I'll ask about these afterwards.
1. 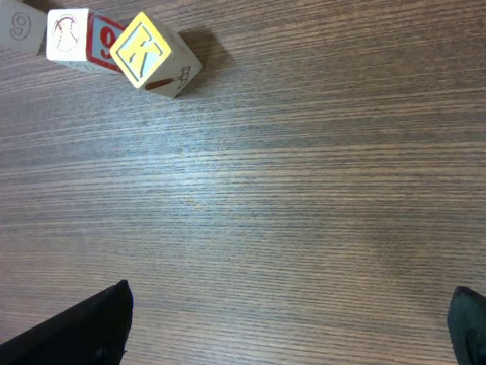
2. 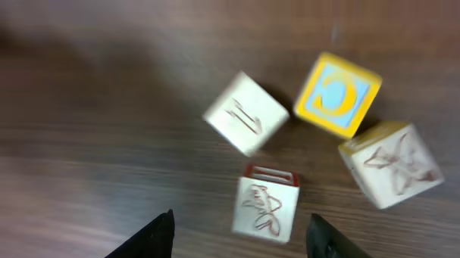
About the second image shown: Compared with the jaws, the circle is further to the right in the image.
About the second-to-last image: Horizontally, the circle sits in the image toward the left.
